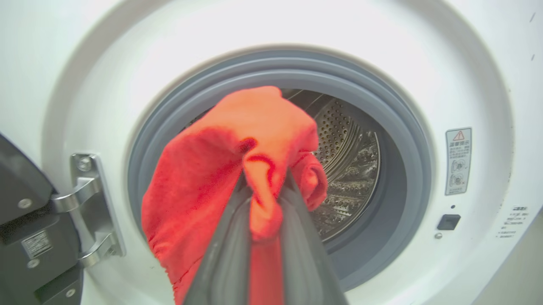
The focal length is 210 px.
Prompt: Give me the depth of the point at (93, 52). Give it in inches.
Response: It's 6.4 in away.

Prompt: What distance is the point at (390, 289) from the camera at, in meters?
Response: About 0.293 m from the camera.

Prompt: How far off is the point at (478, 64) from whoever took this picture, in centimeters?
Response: 16.7 cm or so.

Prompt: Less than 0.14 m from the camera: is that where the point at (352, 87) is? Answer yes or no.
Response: no

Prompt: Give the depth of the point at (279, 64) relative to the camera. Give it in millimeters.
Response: I'd say 178 mm.

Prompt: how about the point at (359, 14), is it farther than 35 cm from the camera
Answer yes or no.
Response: no

